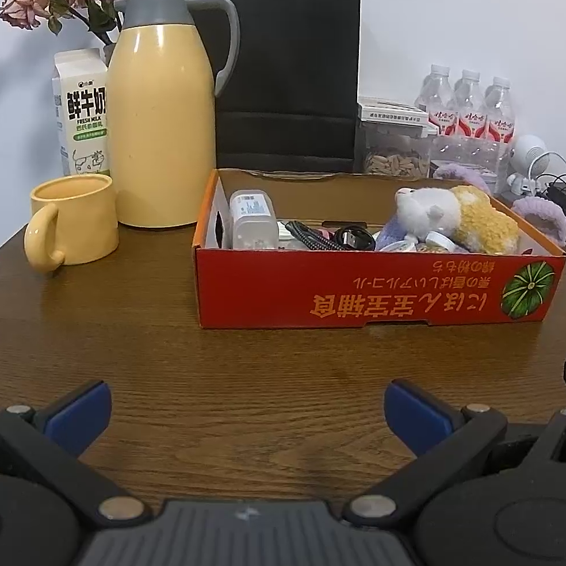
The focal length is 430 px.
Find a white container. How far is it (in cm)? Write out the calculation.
Position in the image: (251, 224)
Edge pixels: (232, 221), (275, 219)
Span in the image = √((275 − 232)² + (221 − 219)²) = 43 px
Real span ≈ 3.9 cm
Distance = focal length × real span / span in the image = 430 × 3.9 / 43 = 39.0 cm
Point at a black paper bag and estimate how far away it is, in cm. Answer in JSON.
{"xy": [291, 77], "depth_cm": 57.7}
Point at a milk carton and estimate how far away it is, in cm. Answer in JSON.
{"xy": [81, 111], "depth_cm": 54.4}
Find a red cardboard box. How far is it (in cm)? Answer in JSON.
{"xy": [372, 295], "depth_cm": 32.5}
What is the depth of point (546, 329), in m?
0.336
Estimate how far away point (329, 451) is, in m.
0.235
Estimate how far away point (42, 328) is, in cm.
33.9
